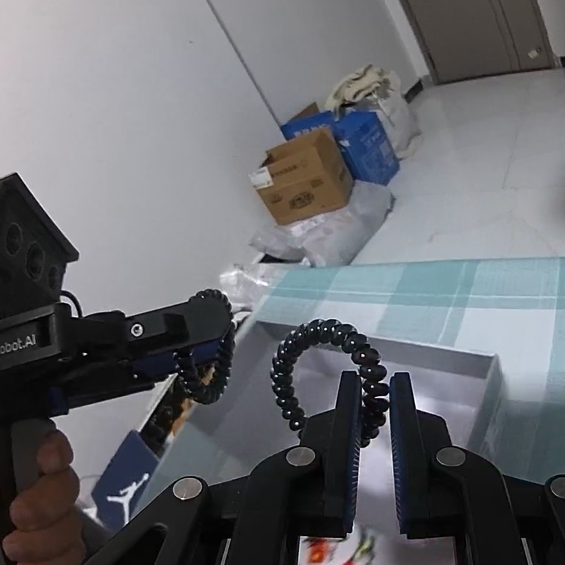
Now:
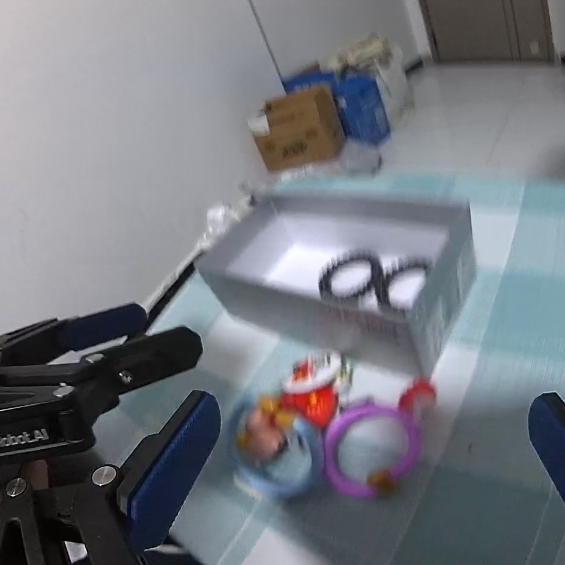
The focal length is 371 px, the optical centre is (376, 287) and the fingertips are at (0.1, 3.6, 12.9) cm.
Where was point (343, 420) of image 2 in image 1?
out of view
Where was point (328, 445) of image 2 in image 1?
out of view
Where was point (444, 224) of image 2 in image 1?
[476, 377]
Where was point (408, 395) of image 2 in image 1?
out of view
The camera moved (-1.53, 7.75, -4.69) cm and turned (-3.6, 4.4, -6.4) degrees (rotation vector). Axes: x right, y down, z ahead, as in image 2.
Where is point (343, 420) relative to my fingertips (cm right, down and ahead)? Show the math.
Same point in image 1: out of view, so can't triangulate
Estimated depth ≈ 19.0 cm
Right of the camera ≈ -1.8 cm
Down from the camera ≈ 7.2 cm
Offset = (right, down, depth) − fingertips = (-1.8, 7.2, 19.0) − (0.1, 3.6, 12.9) = (-1.9, 3.6, 6.1) cm
Is that point where the fingertips would close? no
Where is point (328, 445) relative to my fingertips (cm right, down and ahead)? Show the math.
Same point in image 1: out of view, so can't triangulate
Estimated depth ≈ 18.4 cm
Right of the camera ≈ -2.6 cm
Down from the camera ≈ 8.4 cm
Offset = (right, down, depth) − fingertips = (-2.6, 8.4, 18.4) − (0.1, 3.6, 12.9) = (-2.7, 4.8, 5.5) cm
Is that point where the fingertips would close? no
